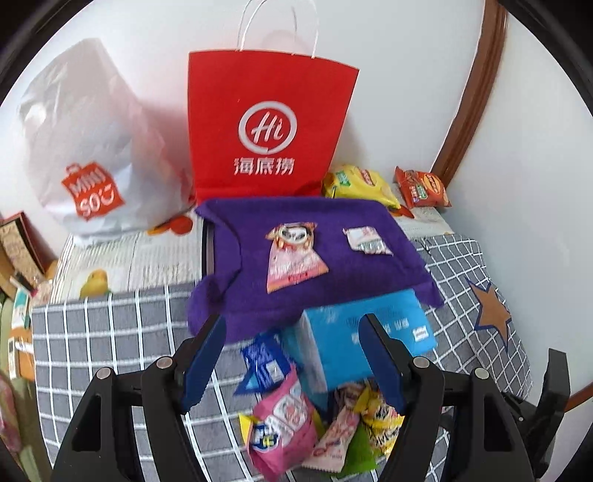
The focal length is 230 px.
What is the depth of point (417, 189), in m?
0.511
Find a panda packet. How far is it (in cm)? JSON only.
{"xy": [293, 256], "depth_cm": 29.6}
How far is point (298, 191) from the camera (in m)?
0.390
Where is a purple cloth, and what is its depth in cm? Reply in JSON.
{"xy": [241, 289], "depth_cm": 28.9}
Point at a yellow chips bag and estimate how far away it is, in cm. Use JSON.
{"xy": [356, 182], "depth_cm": 44.4}
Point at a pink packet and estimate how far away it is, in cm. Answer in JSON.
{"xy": [285, 419], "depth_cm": 14.7}
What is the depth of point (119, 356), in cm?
19.5
